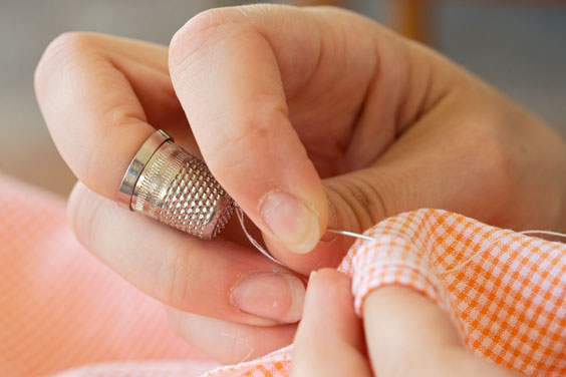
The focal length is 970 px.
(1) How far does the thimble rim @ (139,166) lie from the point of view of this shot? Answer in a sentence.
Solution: Looking through the camera, the thimble rim @ (139,166) is about 19.6 centimetres away.
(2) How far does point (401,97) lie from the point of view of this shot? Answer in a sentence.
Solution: Looking through the camera, point (401,97) is about 25.8 centimetres away.
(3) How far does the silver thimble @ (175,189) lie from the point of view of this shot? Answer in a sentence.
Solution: Looking through the camera, the silver thimble @ (175,189) is about 19.3 centimetres away.
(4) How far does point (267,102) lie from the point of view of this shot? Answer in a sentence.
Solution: Looking through the camera, point (267,102) is about 17.7 centimetres away.
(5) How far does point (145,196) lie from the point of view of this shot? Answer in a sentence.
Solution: Looking through the camera, point (145,196) is about 19.7 centimetres away.
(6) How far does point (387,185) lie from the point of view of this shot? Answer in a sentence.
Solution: Looking through the camera, point (387,185) is about 21.9 centimetres away.
